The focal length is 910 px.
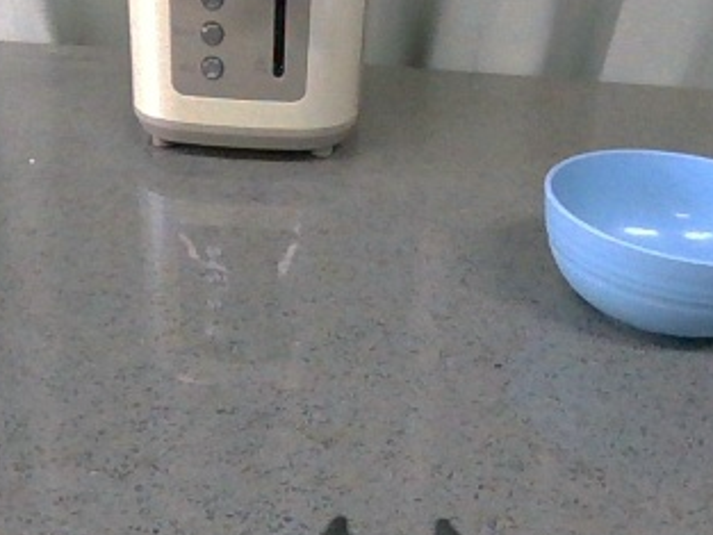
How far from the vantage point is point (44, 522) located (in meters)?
0.29

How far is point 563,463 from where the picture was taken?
0.35 metres

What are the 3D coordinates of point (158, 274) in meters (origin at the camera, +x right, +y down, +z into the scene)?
(-0.102, 0.004, 0.462)

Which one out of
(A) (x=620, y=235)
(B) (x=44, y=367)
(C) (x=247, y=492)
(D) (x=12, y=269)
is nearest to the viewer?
(C) (x=247, y=492)

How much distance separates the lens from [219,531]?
0.979 ft

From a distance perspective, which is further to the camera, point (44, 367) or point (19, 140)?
point (19, 140)

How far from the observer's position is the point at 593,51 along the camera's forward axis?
0.84 metres

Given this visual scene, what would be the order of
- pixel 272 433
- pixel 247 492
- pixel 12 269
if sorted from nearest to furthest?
pixel 247 492 < pixel 272 433 < pixel 12 269

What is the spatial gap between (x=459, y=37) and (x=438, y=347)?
0.47m

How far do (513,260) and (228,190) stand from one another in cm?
18.3

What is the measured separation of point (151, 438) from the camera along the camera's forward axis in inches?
13.44

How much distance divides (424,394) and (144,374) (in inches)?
4.67

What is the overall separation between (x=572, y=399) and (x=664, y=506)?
0.222 feet

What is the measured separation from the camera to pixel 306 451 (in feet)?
1.12

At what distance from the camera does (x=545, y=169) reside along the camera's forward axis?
0.64 m

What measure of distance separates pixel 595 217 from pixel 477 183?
0.13m

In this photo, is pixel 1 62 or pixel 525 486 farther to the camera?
pixel 1 62

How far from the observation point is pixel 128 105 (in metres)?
0.70

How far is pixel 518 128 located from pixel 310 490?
0.46 metres

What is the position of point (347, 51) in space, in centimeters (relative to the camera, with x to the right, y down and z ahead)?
(-0.7, -13.1, 57.3)

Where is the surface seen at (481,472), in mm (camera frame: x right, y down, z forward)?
(47, 77, 338)

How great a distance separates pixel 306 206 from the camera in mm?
553

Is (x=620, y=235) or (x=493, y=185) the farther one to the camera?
(x=493, y=185)
